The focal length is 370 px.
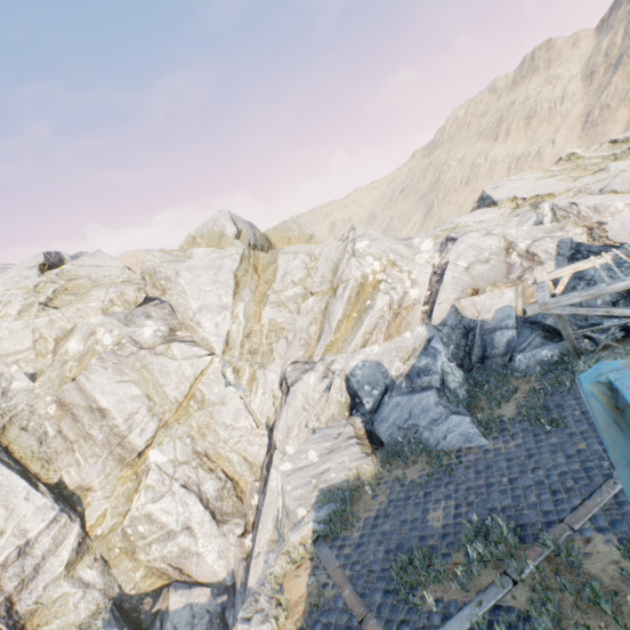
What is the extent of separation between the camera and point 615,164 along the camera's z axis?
2003cm

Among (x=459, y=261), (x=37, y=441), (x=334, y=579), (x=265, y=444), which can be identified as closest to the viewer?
(x=334, y=579)

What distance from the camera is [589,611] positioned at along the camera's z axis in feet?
17.4

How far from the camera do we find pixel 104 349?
20.6m

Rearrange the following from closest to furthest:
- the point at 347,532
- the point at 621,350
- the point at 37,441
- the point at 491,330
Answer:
the point at 347,532 < the point at 621,350 < the point at 491,330 < the point at 37,441

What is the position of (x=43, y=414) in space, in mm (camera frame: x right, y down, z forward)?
(-14256, 5197, 20340)

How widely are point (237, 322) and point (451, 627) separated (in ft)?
54.6

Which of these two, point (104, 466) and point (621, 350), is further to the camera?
point (104, 466)

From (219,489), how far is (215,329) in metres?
7.83

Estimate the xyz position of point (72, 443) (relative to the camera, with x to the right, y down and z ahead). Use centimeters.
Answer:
(-1229, 646, 1962)

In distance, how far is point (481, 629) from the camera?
5.78m

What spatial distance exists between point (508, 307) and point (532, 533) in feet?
30.7

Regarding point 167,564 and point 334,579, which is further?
point 167,564

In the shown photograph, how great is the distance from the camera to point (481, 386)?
1231 centimetres

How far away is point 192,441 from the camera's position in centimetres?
1870

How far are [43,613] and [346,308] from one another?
1830cm

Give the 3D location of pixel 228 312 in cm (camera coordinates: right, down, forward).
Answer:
(-480, -22, 2083)

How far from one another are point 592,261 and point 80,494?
23673 mm

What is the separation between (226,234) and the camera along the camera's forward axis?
79.1ft

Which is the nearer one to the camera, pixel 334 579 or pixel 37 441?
pixel 334 579

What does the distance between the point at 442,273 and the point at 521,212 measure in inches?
384

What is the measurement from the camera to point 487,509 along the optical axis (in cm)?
774

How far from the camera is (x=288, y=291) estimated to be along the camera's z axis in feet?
72.1
